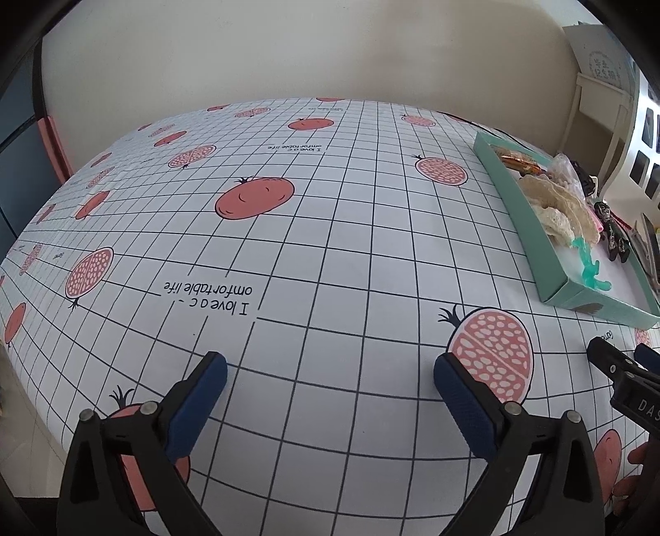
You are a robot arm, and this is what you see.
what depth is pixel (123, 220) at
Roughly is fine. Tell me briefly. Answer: Maybe 20 cm.
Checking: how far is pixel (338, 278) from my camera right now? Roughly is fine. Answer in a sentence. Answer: Pixel (338, 278) sits about 15 cm away.
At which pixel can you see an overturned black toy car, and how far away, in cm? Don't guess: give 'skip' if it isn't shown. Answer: skip
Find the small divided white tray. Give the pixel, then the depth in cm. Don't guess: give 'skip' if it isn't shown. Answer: skip
